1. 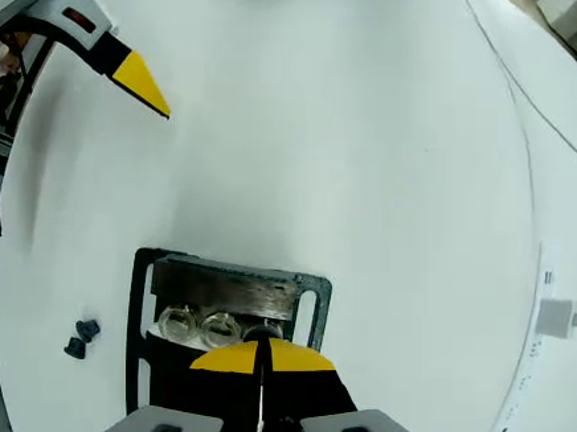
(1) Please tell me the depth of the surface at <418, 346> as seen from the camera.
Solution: 19.2 centimetres
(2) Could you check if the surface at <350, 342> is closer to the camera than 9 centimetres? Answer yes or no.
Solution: no
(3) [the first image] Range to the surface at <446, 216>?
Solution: 20.6 centimetres
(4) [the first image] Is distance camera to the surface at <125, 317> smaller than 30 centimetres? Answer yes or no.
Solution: yes
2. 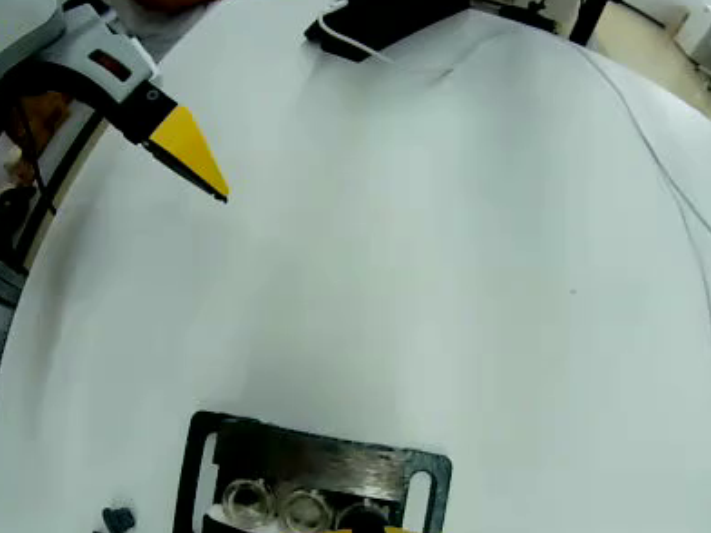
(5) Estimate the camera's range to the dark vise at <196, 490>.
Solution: 15.9 centimetres
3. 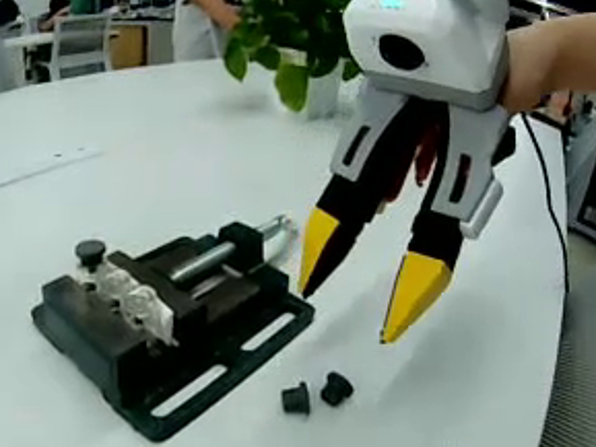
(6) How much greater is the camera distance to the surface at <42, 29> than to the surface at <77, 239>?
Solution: 270.4 centimetres
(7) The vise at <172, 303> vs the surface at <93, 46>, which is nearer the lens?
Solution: the vise at <172, 303>
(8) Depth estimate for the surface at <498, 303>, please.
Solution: 36.3 centimetres
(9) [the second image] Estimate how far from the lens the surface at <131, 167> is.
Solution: 26.3 centimetres
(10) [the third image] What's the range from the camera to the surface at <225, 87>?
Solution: 101.6 centimetres
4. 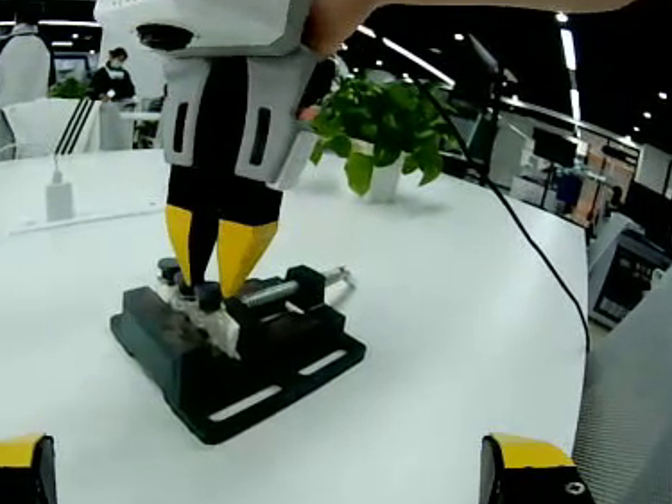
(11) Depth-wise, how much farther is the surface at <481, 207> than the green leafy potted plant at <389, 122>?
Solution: 44.4 centimetres
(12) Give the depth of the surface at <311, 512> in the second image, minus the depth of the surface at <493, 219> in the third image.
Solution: -41.6 centimetres
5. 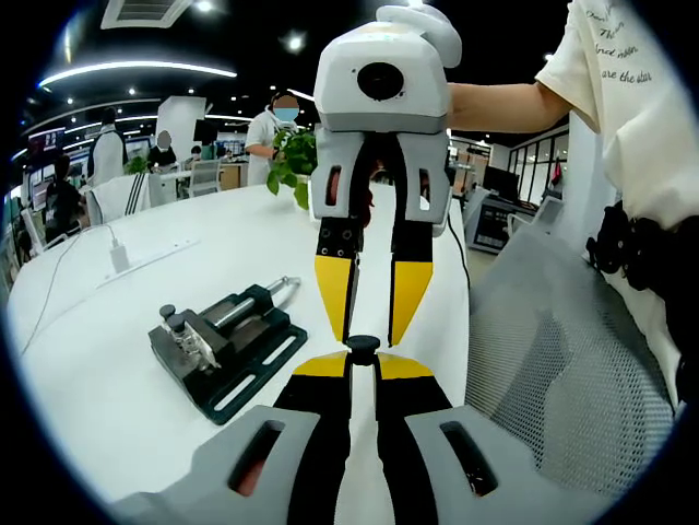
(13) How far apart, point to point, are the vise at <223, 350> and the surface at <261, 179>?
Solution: 157.3 centimetres
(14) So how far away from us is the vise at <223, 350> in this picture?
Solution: 16.3 centimetres
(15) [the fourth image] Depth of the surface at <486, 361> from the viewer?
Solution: 31.6 centimetres
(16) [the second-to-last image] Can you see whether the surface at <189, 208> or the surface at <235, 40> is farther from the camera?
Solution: the surface at <189, 208>
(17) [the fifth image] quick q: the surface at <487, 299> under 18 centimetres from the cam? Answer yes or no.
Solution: no
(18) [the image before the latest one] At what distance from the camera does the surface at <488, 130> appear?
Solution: 196.3 centimetres
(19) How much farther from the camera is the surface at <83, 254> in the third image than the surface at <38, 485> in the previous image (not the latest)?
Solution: 16.4 centimetres
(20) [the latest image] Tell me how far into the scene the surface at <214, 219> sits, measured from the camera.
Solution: 61.9 centimetres
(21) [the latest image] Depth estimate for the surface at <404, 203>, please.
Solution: 12.7 centimetres
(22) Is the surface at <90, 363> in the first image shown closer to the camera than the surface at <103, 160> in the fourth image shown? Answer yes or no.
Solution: yes
